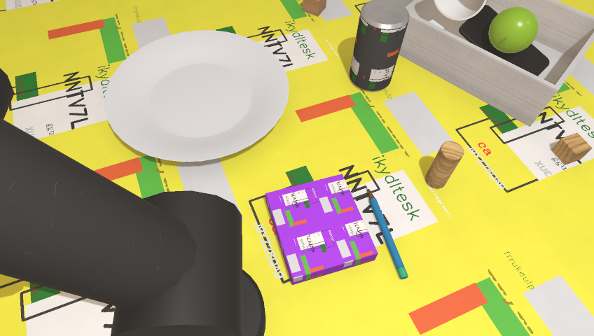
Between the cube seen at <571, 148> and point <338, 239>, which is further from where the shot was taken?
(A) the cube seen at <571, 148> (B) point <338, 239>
(A) the cube seen at <571, 148>
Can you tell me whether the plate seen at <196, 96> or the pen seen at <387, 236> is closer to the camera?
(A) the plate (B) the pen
(B) the pen
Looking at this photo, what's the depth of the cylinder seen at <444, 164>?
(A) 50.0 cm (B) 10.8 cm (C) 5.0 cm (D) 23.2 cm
(A) 50.0 cm
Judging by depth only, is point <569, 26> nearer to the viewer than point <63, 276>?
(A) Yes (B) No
(B) No
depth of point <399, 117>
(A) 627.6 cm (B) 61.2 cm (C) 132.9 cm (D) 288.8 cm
(B) 61.2 cm
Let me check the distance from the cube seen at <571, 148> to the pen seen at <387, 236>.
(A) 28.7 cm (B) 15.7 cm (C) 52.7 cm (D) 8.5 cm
(A) 28.7 cm
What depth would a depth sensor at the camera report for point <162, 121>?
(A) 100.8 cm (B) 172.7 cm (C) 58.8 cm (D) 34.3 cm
(C) 58.8 cm
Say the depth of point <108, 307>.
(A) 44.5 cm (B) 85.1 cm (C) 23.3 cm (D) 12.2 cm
(A) 44.5 cm
